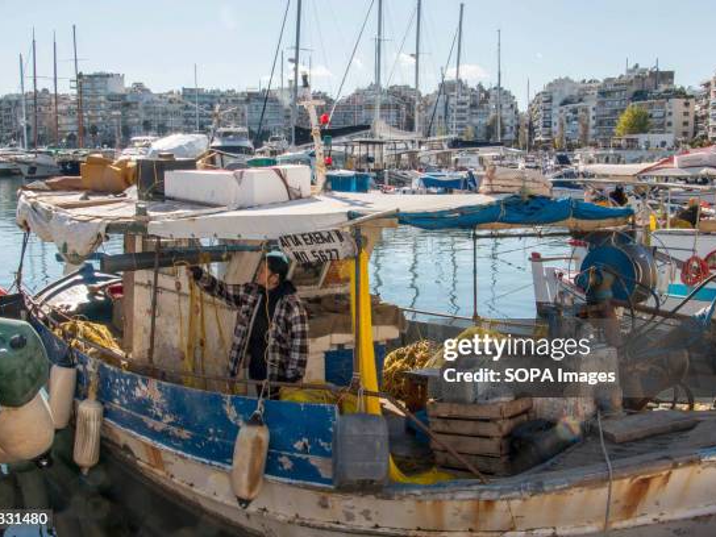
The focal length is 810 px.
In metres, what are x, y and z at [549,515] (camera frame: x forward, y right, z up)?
(5.82, 1.37, -1.77)

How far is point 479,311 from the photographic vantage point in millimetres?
20385

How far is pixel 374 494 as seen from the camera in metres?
6.00

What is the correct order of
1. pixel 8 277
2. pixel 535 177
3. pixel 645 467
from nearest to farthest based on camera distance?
1. pixel 645 467
2. pixel 535 177
3. pixel 8 277

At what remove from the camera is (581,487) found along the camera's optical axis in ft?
18.6

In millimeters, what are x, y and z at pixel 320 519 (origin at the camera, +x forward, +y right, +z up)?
(6331, -292, -1954)

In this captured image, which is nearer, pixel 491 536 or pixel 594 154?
pixel 491 536

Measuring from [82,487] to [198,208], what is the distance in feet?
13.6

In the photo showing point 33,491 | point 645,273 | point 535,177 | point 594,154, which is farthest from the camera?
point 594,154

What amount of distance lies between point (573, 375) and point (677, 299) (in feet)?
32.0

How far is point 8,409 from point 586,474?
165 inches

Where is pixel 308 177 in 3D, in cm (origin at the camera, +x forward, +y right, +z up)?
(776, -47, 87)

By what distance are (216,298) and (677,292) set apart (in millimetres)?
10761

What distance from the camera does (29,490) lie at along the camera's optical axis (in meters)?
9.78

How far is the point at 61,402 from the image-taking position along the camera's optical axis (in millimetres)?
8646

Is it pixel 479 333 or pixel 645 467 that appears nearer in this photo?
pixel 645 467

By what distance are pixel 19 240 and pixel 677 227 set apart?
26.1 m

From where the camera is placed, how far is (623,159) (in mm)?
70200

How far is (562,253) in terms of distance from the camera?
2870 centimetres

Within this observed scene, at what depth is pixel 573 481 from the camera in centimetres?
566

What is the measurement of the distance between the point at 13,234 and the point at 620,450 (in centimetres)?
3307

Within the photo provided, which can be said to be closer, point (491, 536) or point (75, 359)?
point (491, 536)

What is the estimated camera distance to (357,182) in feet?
33.7
